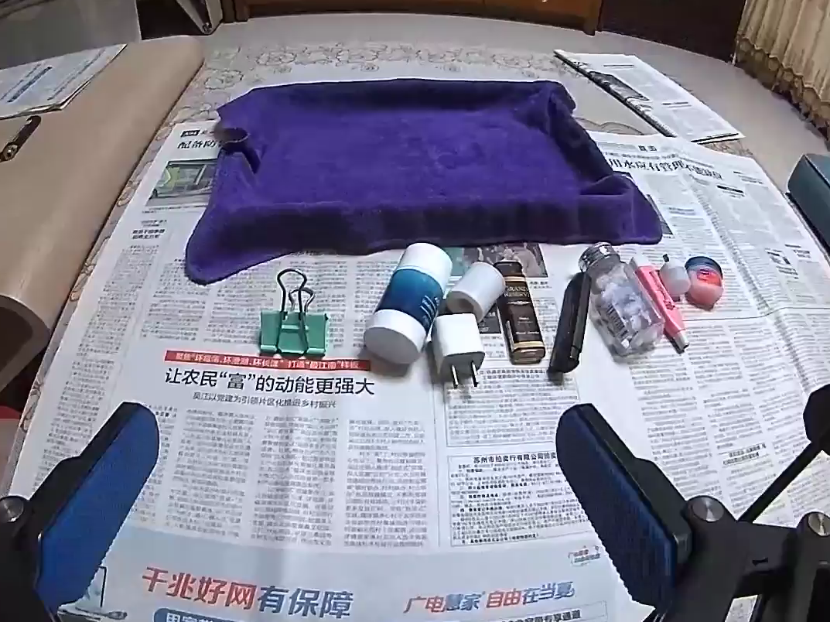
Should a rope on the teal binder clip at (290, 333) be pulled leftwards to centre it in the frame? no
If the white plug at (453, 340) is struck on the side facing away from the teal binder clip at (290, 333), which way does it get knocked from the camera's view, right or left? left
